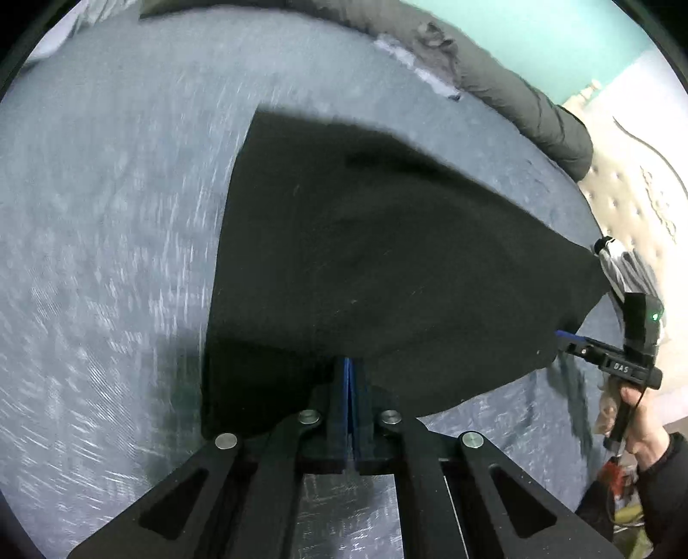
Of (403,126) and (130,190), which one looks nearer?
(130,190)

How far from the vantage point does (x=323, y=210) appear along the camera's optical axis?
0.502 ft

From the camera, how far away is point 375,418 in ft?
0.26

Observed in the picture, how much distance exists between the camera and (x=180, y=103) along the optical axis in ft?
0.50

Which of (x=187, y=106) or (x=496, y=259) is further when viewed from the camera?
(x=496, y=259)

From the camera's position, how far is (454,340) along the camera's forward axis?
6.79 inches

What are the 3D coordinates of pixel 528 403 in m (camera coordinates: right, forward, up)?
(0.193, 0.211, -0.116)

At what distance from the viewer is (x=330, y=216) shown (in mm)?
155

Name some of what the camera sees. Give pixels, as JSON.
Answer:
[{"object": "big bed", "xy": [107, 214]}, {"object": "puffy dark grey blanket", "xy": [516, 90]}]

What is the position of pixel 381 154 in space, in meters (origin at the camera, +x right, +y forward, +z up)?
(0.028, 0.179, 0.104)

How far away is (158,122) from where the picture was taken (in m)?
0.14

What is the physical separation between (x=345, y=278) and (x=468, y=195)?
16.0 centimetres

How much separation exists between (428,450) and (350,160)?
172mm

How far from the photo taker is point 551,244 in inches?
12.62

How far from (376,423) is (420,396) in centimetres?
8.6

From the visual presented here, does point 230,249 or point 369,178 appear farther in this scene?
point 369,178

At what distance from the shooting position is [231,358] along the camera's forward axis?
114mm
